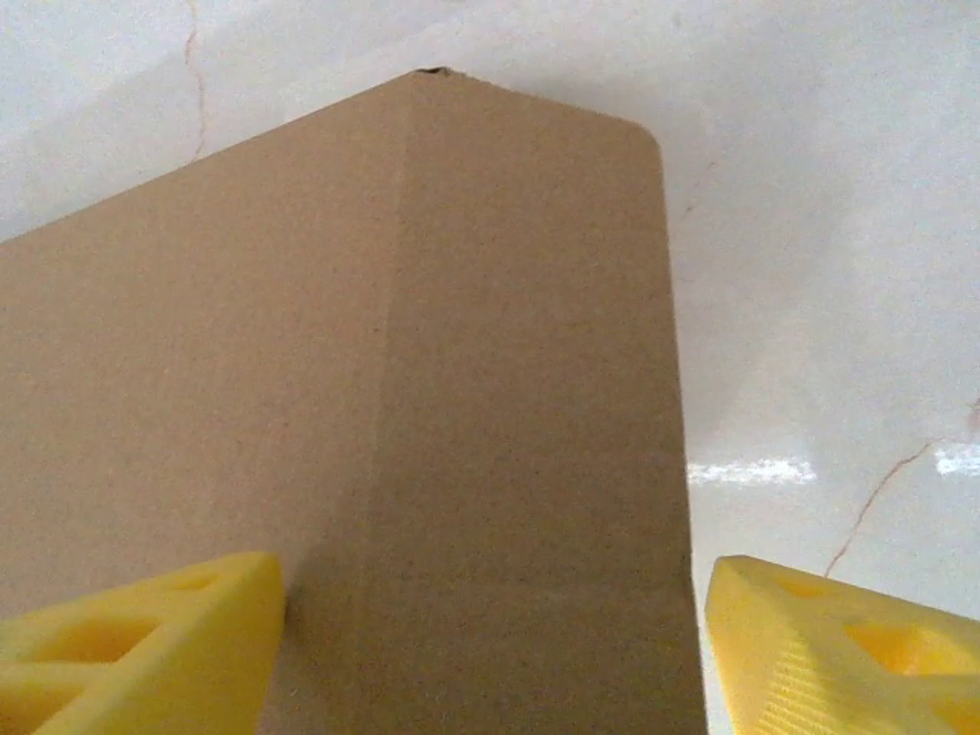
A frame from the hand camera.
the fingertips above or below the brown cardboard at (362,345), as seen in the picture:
Below.
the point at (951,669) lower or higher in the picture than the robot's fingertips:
Lower.
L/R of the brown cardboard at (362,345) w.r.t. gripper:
Left.
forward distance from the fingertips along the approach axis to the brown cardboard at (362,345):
27 mm.
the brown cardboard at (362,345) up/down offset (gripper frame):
Up: 28 mm.
